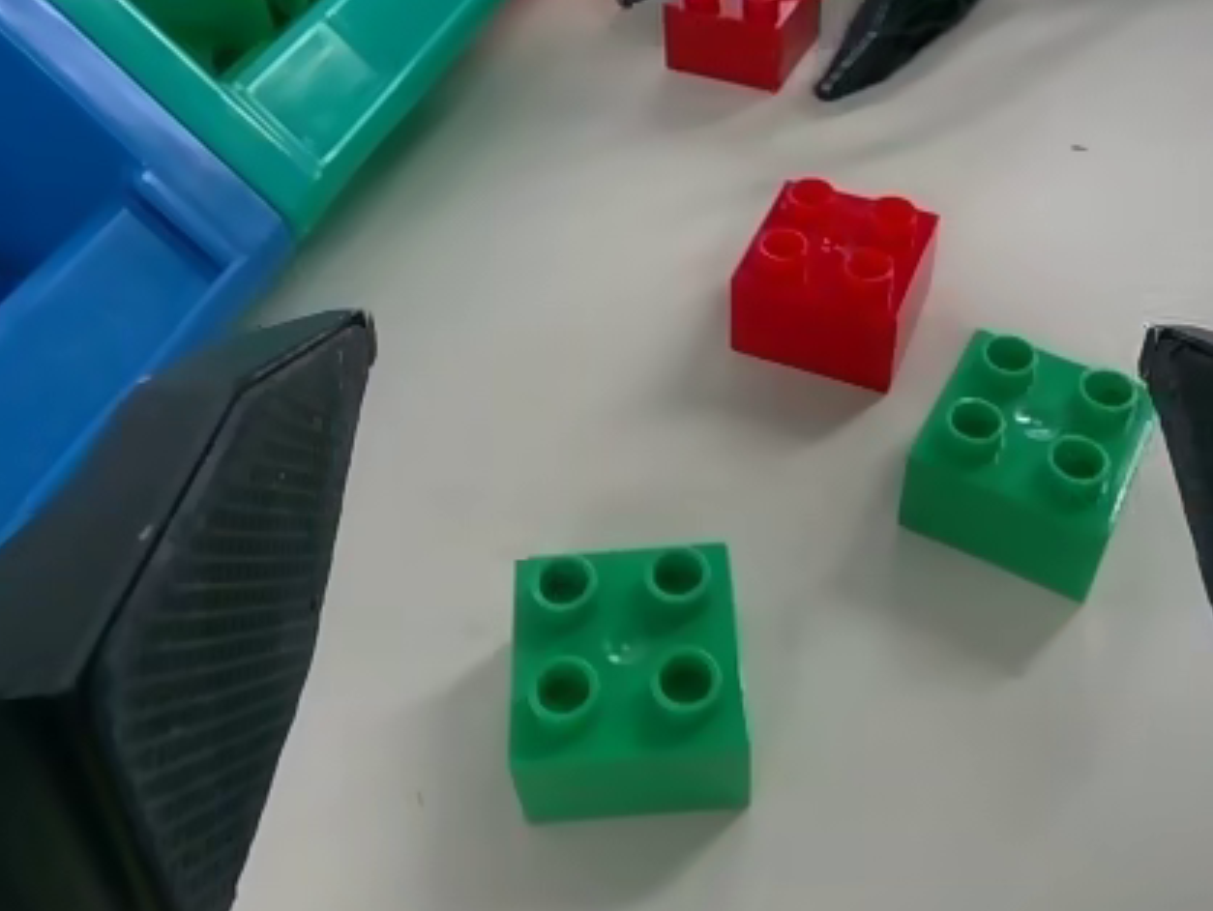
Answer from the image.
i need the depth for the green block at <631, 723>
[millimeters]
151 mm
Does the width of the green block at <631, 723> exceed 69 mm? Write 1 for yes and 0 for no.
0
